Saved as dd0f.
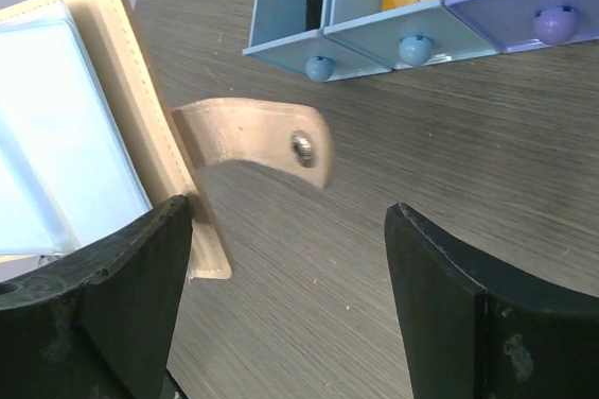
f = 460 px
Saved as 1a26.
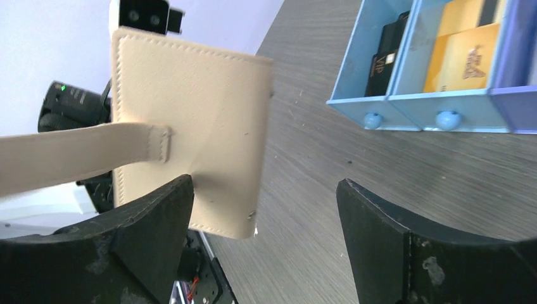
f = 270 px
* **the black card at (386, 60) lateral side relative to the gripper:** right
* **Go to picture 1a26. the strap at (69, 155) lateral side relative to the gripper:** left
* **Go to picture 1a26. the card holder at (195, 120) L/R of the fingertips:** left
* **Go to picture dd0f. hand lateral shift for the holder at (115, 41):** left by 49 mm
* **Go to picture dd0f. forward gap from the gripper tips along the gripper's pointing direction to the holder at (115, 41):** 27 mm
